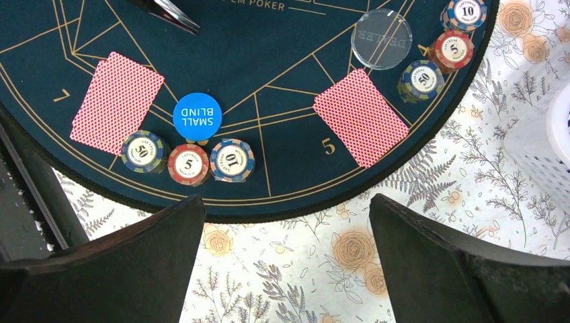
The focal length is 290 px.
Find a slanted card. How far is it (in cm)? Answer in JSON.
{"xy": [360, 125], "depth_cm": 30.6}
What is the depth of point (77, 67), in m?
0.301
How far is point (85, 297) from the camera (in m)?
0.063
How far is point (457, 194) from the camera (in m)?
0.311
